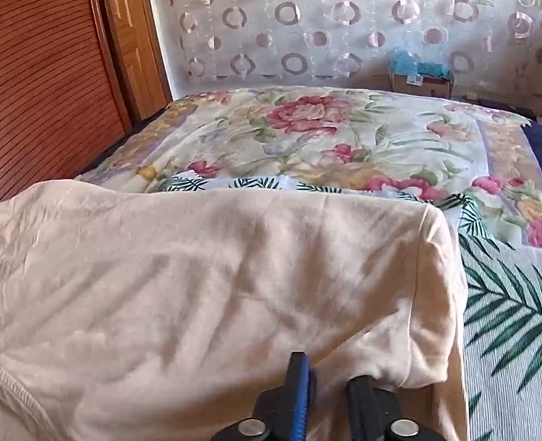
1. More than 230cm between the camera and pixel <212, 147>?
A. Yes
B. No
B. No
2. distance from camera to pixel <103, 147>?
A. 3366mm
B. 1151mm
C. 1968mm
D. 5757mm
B. 1151mm
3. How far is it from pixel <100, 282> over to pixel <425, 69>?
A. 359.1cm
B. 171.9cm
B. 171.9cm
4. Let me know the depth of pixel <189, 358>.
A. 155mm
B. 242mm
A. 155mm
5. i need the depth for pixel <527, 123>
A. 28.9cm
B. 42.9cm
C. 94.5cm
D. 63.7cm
C. 94.5cm
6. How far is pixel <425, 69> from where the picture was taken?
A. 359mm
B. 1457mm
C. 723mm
B. 1457mm
